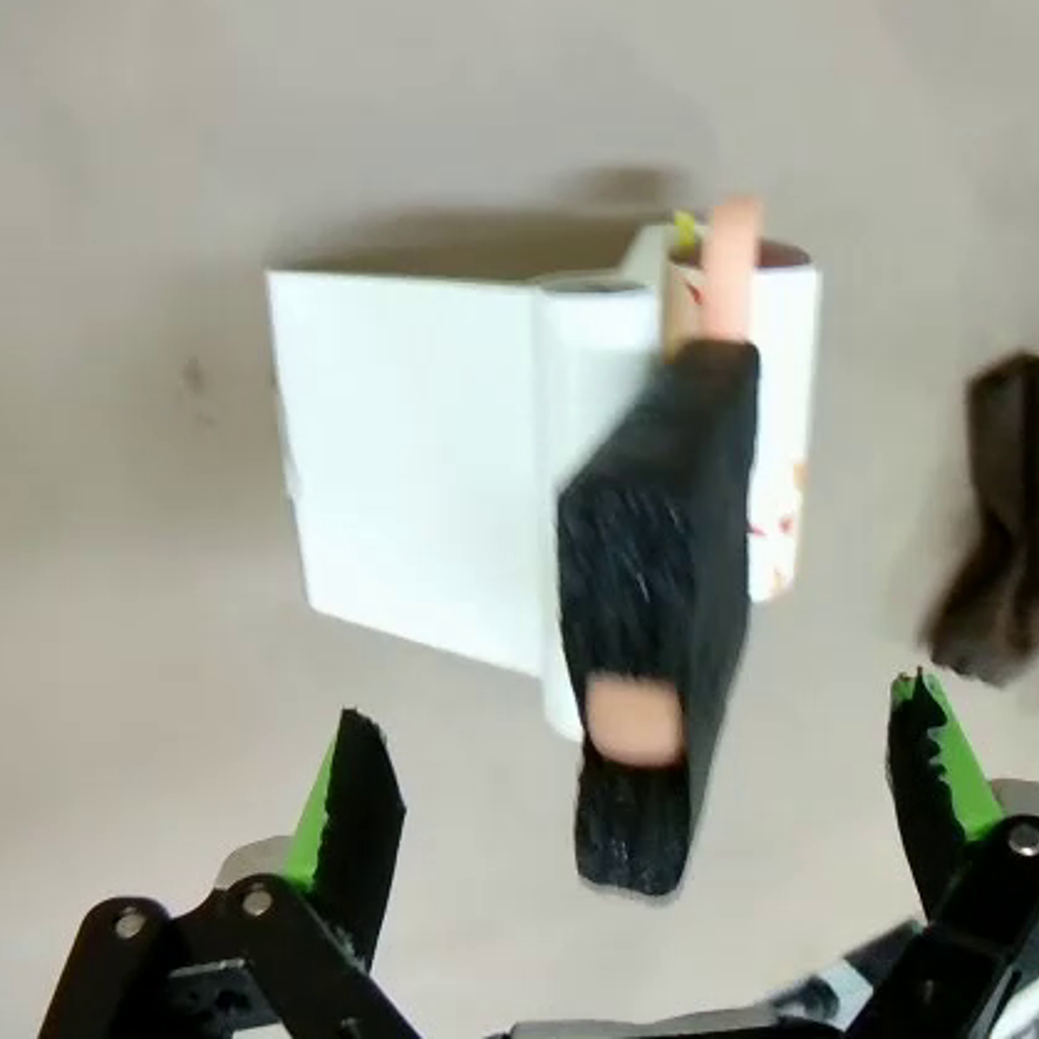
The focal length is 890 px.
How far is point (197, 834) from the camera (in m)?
0.277
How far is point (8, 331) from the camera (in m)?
0.198
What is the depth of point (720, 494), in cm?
14.5
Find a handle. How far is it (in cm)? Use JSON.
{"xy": [660, 593], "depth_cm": 12.7}
